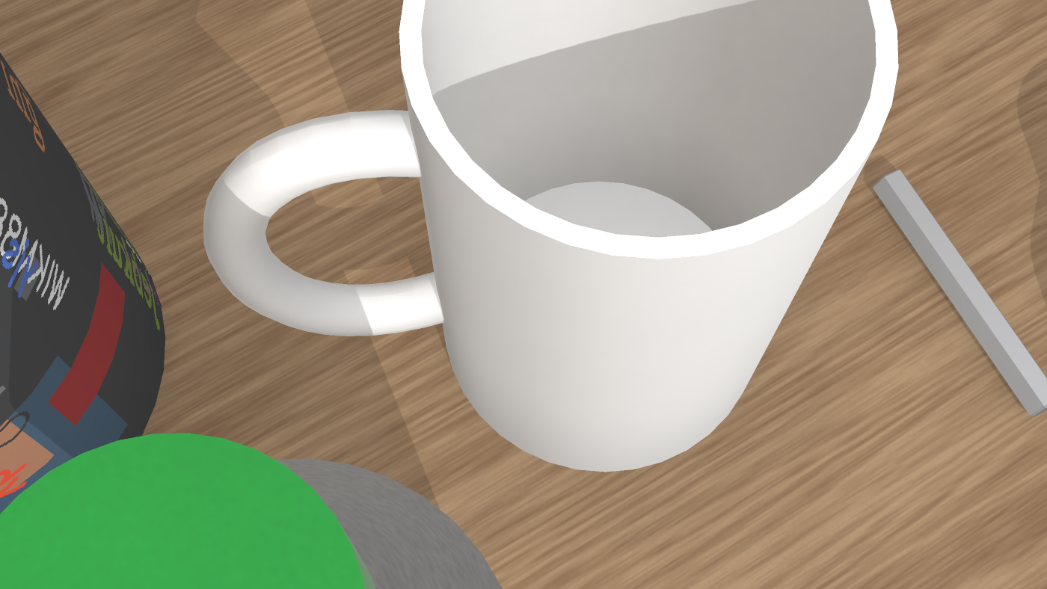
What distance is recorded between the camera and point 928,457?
261mm

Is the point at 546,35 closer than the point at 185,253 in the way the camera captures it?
Yes

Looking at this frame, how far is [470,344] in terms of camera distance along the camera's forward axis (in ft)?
0.743

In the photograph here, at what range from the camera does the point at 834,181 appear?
0.164 meters

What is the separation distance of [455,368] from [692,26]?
0.282 ft

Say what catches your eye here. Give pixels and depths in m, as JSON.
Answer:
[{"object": "mug", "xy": [599, 156], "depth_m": 0.270}]

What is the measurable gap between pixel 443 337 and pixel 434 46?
9.5 centimetres

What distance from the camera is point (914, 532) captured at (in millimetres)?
255

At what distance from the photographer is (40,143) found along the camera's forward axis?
199mm

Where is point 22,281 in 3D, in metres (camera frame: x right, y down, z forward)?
(-0.076, -0.002, 0.192)

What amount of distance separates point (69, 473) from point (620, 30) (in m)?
0.155

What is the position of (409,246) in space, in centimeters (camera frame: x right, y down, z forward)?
(-2.5, -1.1, 27.9)

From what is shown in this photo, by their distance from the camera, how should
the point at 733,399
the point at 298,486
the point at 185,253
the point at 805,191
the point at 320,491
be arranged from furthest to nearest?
the point at 185,253, the point at 733,399, the point at 805,191, the point at 320,491, the point at 298,486

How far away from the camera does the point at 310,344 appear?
27.0 centimetres

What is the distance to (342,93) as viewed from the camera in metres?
0.294

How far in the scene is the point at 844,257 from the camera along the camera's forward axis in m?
0.278

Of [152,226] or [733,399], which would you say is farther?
[152,226]

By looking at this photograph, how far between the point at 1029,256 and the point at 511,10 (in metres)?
0.138
